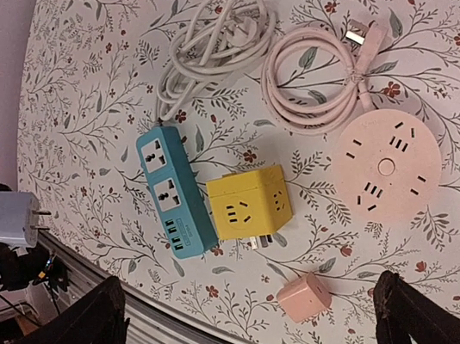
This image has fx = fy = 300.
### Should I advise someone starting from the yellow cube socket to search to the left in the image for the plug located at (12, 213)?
yes

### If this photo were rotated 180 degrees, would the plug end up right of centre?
yes

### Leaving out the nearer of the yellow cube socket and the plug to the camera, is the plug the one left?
no

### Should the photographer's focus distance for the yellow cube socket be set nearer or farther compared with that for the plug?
farther

